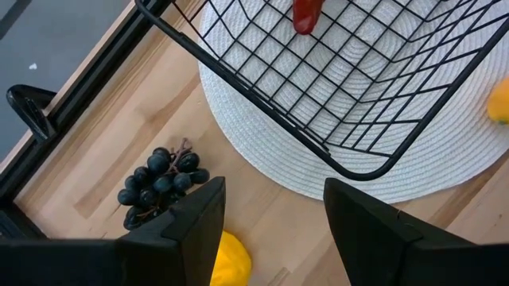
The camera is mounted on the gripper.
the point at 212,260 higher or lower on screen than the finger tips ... lower
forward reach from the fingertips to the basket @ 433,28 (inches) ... 8.1
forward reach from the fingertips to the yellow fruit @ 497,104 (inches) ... 6.0
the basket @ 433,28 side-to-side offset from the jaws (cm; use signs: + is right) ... 18.1
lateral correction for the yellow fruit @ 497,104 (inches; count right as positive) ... 8.8
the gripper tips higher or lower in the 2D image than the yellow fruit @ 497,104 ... lower
